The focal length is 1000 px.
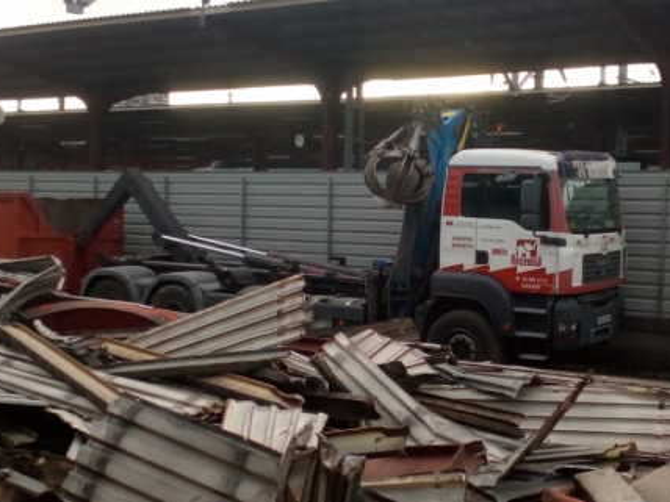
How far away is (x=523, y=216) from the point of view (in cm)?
1138

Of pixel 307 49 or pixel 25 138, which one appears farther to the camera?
pixel 25 138

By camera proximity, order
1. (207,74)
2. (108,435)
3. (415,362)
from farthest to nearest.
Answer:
(207,74), (415,362), (108,435)

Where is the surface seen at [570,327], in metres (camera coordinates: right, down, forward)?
(2.72, 0.89, 11.49)

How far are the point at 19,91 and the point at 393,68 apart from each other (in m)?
13.7

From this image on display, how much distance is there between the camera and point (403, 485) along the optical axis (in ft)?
15.7

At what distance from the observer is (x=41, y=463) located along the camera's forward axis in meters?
5.37

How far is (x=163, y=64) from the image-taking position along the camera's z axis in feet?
84.6

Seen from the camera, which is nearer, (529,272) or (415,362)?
(415,362)

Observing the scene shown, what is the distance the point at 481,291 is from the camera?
11.7 meters

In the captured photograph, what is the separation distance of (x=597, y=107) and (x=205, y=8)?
1417cm

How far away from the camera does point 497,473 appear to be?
534cm

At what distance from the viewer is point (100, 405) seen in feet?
18.5

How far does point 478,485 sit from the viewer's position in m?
5.17

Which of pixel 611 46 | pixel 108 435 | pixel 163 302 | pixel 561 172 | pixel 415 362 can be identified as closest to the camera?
pixel 108 435

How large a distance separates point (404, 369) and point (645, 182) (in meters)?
8.36

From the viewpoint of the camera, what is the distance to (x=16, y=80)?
29.4 metres

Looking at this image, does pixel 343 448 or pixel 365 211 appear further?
pixel 365 211

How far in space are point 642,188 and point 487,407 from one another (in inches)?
323

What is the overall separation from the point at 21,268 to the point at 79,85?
19.7m

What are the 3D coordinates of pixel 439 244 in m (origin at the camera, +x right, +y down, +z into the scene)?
(1.30, -0.08, 12.48)

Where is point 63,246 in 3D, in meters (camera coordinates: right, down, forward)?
(-4.35, -0.08, 16.16)

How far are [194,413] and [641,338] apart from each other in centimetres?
967
